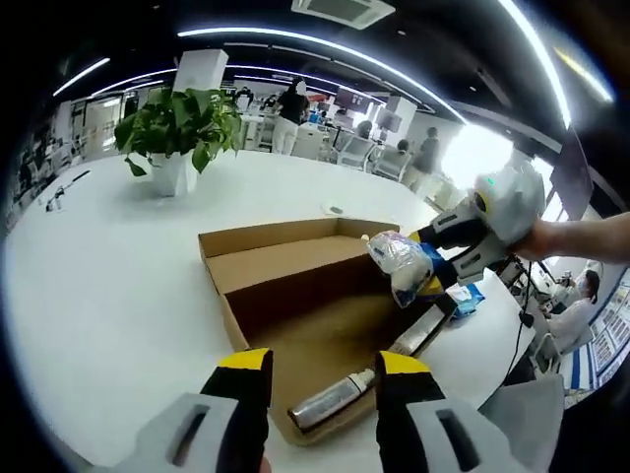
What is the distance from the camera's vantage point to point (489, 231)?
18.0 centimetres

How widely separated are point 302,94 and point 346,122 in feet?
3.256

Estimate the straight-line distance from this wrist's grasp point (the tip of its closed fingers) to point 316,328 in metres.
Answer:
0.164

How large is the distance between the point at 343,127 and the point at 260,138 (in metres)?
1.266

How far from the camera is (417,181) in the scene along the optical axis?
309.7 centimetres

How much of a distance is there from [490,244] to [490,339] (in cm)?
36.0

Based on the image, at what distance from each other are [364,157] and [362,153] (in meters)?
0.084

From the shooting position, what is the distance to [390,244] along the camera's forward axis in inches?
8.46

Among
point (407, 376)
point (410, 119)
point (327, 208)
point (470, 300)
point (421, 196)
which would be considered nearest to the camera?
point (407, 376)

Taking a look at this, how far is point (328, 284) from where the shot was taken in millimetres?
289

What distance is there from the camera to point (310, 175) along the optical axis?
31.11 inches

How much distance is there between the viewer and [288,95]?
1957 mm

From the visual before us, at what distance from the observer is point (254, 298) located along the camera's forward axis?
212 mm

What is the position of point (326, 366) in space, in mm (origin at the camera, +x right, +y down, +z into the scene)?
(2, 140, 238)

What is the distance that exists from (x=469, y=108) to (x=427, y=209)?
14.585ft

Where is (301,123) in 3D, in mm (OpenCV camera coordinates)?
(-302, -1747, 2325)

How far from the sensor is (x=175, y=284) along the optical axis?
0.258 meters

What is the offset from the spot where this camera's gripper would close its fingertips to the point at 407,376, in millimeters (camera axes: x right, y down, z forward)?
(39, 4, -48)

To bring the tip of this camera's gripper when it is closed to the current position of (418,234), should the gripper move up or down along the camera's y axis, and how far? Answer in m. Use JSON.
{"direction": "up", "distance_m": 0.078}

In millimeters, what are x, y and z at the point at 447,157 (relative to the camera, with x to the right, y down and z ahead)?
(2969, -2390, 3953)

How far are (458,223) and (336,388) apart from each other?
0.774 feet

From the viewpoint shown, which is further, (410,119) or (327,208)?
(410,119)

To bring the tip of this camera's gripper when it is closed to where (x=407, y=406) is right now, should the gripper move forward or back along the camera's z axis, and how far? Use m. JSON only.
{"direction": "back", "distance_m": 0.068}

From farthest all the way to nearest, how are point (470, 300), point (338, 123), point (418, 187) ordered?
point (418, 187), point (338, 123), point (470, 300)

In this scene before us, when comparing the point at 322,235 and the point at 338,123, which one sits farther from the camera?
the point at 338,123

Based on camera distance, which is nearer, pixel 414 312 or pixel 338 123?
pixel 414 312

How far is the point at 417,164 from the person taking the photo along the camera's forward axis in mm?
2846
